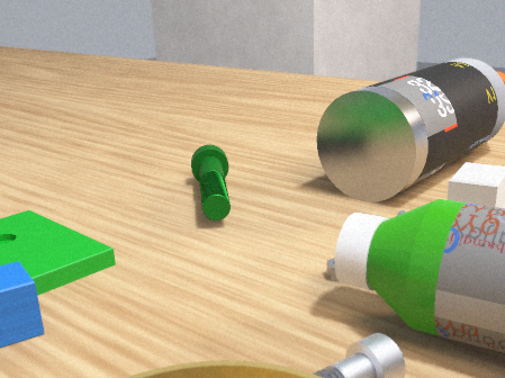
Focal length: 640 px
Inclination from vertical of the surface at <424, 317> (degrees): 23
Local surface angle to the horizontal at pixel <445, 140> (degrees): 90
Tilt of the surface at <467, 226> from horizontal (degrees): 27
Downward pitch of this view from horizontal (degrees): 19
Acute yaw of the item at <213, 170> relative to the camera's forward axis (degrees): 5
